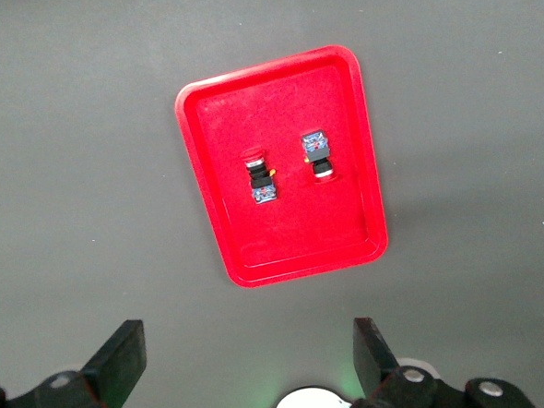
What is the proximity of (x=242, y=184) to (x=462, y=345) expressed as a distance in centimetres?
50.6

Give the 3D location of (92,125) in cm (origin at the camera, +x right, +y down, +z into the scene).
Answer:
(-27.2, -11.9, 54.1)

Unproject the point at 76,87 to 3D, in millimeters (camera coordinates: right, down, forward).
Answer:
(-287, -172, 524)

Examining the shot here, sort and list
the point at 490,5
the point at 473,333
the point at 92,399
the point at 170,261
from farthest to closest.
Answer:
the point at 473,333 > the point at 170,261 > the point at 490,5 > the point at 92,399

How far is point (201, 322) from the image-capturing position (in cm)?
64.7

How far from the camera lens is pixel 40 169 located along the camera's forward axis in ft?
1.845

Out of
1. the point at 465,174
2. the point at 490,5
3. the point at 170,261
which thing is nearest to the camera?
the point at 490,5

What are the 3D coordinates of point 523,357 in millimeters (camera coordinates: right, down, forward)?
(474, 290, 664)

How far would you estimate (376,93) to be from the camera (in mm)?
524

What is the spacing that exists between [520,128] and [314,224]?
344 millimetres

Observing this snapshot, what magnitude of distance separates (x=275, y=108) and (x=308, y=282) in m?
0.296

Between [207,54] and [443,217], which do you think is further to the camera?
[443,217]

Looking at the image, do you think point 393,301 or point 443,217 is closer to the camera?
point 443,217

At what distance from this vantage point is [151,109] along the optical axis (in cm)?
53.3

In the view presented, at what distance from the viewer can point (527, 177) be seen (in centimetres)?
56.0

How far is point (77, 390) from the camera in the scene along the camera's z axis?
10.0 cm

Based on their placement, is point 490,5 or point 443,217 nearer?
point 490,5

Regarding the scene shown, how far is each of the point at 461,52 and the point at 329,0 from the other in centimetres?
20.2

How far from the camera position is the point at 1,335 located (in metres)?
0.660

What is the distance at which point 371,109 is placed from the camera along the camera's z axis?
531 millimetres

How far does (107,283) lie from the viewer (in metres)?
0.624

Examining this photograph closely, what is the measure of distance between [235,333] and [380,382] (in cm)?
57.9

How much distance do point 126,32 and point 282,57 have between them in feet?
0.728
